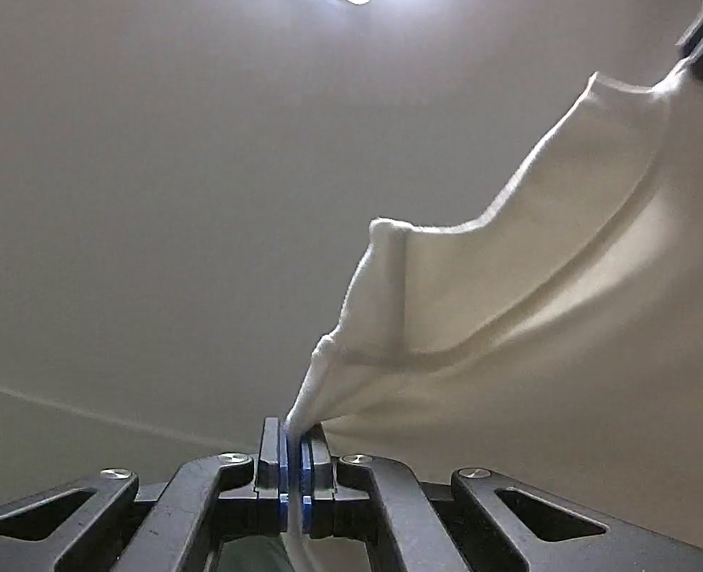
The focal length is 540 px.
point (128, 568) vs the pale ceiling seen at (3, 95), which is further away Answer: The pale ceiling seen at (3, 95).
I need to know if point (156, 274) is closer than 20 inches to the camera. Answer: No.
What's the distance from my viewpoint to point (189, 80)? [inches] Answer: 27.1 inches.
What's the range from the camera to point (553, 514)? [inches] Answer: 3.2 inches.
